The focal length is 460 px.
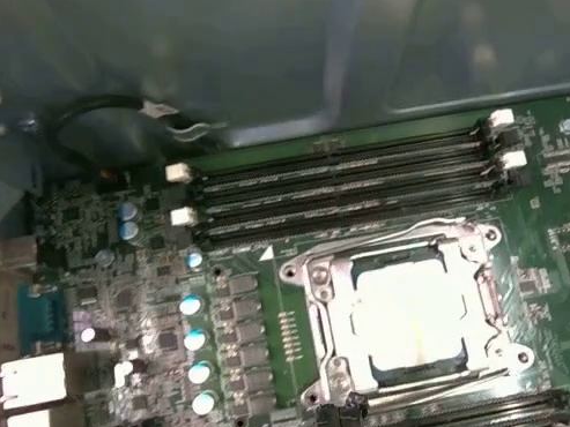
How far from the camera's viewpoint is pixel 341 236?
0.210m

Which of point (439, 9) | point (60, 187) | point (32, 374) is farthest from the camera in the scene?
point (60, 187)

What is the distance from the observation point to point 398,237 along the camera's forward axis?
8.12 inches

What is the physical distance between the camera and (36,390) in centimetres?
17.1

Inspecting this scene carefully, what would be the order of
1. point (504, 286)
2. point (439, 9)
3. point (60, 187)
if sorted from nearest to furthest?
point (439, 9), point (504, 286), point (60, 187)

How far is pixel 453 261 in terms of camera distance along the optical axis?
0.199m

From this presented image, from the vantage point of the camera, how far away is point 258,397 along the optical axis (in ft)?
0.628

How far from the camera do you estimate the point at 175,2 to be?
13.5cm

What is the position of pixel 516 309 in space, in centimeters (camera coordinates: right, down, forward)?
(10.5, 4.4, 19.9)

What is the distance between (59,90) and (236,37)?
0.063m

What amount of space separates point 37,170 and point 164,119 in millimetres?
53

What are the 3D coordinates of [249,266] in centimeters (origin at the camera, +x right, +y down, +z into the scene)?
(-1.6, 2.4, 21.0)

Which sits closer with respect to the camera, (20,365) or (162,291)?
(20,365)

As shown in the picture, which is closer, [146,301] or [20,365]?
[20,365]

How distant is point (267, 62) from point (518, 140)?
116 mm

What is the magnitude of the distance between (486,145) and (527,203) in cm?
3.5

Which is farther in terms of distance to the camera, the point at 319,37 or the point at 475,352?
the point at 475,352

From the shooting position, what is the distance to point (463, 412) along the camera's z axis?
0.187m

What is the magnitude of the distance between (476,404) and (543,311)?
0.053 meters

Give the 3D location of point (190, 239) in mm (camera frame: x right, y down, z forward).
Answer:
(-40, 11, 196)

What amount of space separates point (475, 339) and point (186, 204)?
0.456ft

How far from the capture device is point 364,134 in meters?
0.223

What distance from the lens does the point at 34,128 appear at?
0.175m
